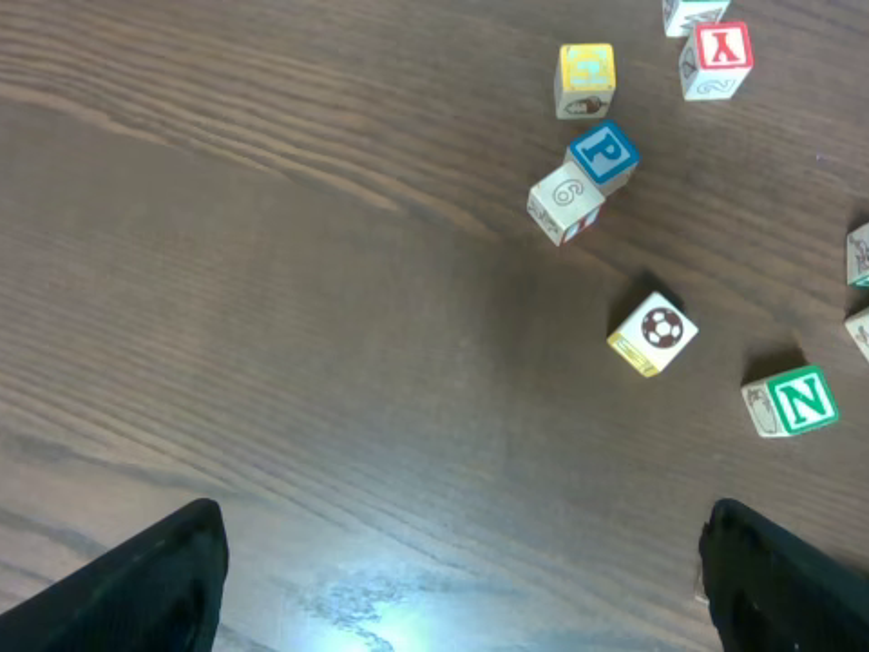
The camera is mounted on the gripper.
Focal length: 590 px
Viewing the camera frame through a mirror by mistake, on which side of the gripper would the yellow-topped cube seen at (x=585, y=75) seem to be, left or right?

left

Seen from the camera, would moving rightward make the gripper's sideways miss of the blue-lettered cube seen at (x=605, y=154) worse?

no

